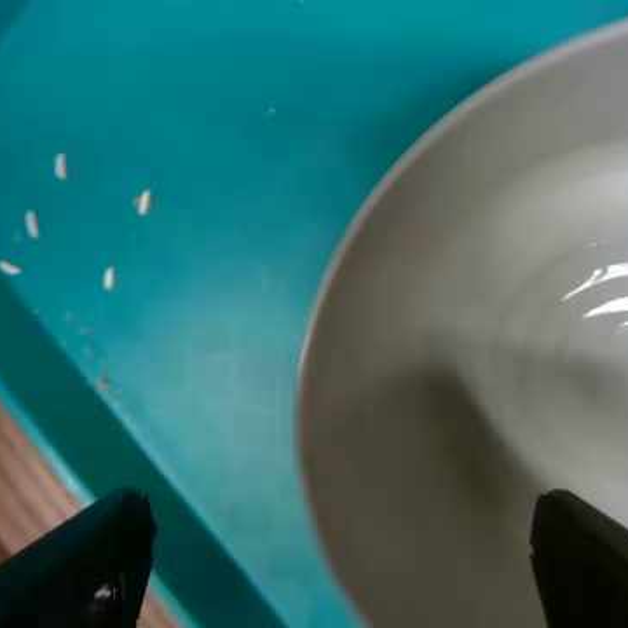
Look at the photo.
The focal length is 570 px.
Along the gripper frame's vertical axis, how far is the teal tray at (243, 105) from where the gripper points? 6.0 cm up
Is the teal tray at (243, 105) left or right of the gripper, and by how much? 2.3 cm to the left
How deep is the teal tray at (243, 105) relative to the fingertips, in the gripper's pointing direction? 6.9 cm
